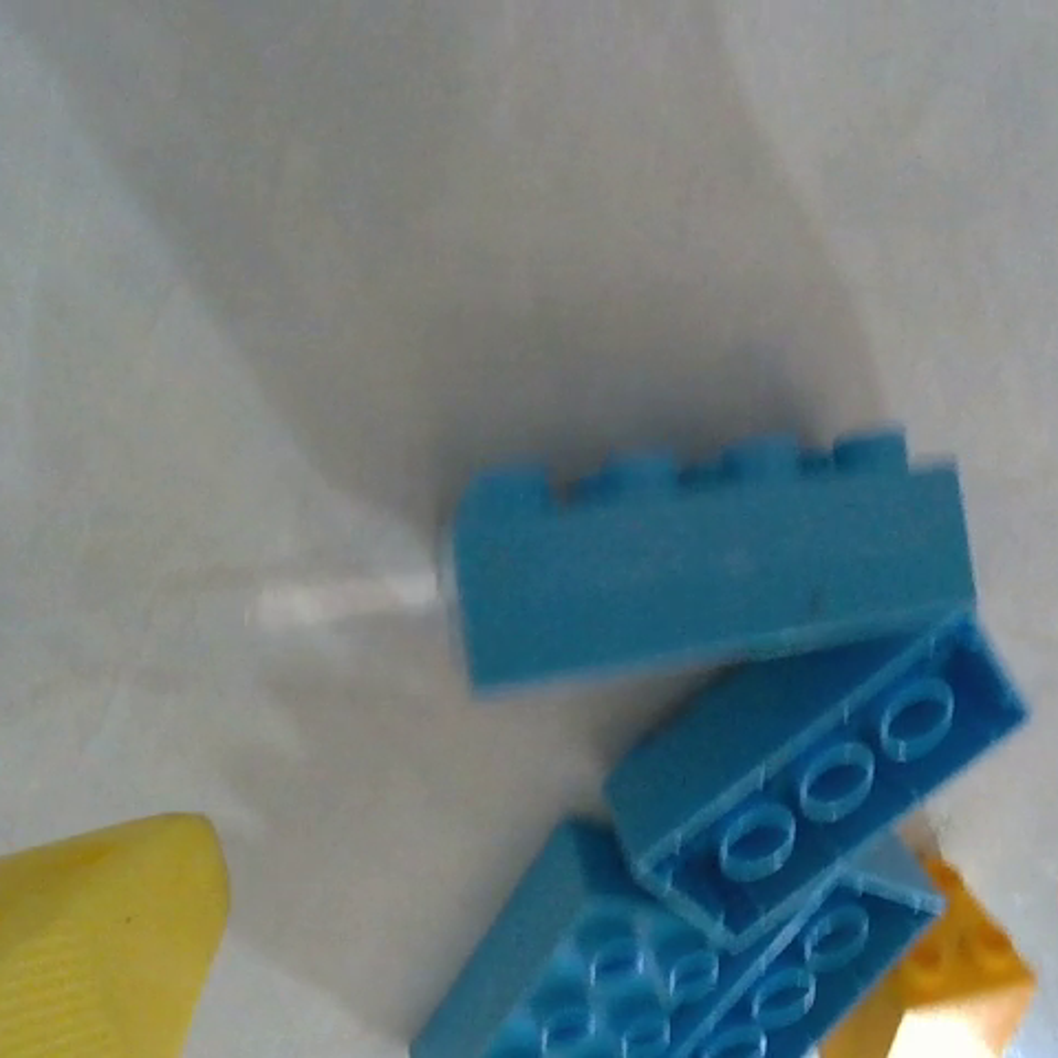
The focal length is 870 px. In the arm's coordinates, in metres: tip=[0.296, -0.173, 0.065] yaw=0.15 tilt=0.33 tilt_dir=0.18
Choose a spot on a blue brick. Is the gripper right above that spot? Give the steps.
Blue brick: at (717, 563)
Where the gripper would land: (540, 634)
Error right in the image ≈ 0.014 m
Error up in the image ≈ 0.025 m
Image right, in the arm's axes = (cos(yaw), sin(yaw)) = (cos(0.15), sin(0.15)) = (0.989, 0.149)
Image up, in the arm's axes = (-sin(yaw), cos(yaw)) = (-0.149, 0.989)
Move = error right × image right + error up × image up = 0.014 × (0.989, 0.149) + 0.025 × (-0.149, 0.989) = (0.010, 0.027) m
Target = tip + move = (0.296, -0.173) + (0.010, 0.027) = (0.306, -0.146) m
Distance to move = √(0.010² + 0.027²) = 0.029 m
Lined up (within 0.02 m)? 0.029 ≥ 0.02, so no
